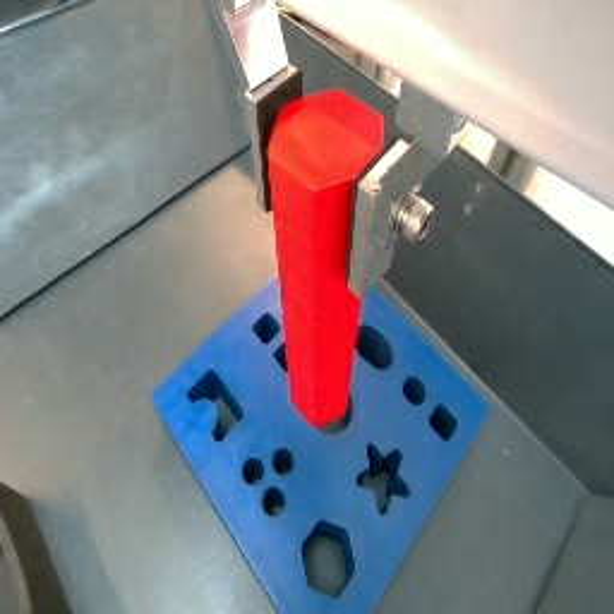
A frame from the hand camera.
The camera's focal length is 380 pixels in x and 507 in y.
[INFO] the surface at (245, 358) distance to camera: 367 mm
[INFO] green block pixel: green block not visible
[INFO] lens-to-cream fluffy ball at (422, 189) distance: no cream fluffy ball in view
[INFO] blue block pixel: (327, 444)
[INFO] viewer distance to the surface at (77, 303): 446 mm
